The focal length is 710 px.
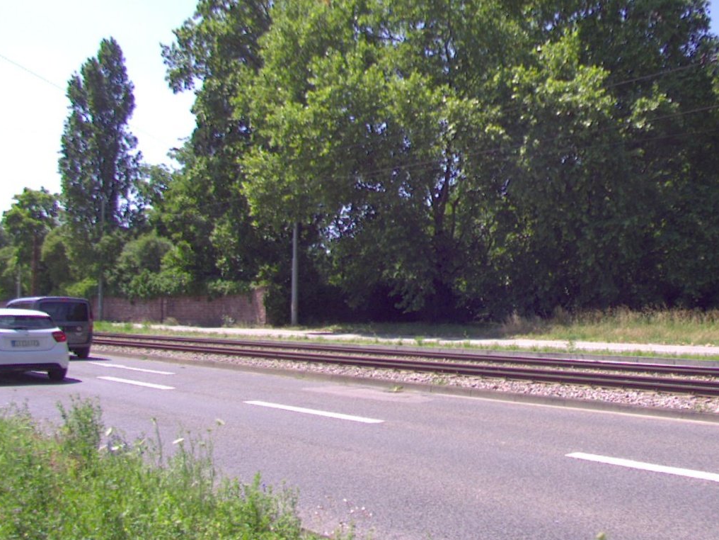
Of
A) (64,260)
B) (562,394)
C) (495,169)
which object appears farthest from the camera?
(64,260)

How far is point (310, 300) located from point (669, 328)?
22526 mm

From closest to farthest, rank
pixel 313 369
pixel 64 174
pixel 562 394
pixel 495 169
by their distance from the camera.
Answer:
pixel 562 394 → pixel 313 369 → pixel 495 169 → pixel 64 174

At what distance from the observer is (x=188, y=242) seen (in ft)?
158

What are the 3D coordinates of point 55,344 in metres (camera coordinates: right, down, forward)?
(-5.61, 1.37, 14.24)

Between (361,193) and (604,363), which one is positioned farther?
(361,193)

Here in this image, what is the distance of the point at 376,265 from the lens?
3661 cm

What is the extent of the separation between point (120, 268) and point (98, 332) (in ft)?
121

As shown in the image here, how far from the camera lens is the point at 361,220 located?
42.0m

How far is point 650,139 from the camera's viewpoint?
33673 millimetres

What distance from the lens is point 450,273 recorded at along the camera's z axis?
111 ft

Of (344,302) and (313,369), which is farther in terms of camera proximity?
(344,302)

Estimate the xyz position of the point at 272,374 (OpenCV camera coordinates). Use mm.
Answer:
(-2006, 2406, 17097)

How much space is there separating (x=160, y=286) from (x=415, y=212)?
25.0 meters

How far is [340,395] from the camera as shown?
42.3 feet

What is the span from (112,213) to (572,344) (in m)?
48.4

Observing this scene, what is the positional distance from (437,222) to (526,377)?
25901 mm

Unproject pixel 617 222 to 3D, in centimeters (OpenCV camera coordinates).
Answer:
(1084, -195, 2856)

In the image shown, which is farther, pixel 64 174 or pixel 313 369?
pixel 64 174

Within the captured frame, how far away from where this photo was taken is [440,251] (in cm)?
3805

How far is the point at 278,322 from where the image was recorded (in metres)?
40.6

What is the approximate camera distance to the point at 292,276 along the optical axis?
42.8 m

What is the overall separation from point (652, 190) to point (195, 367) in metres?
21.1
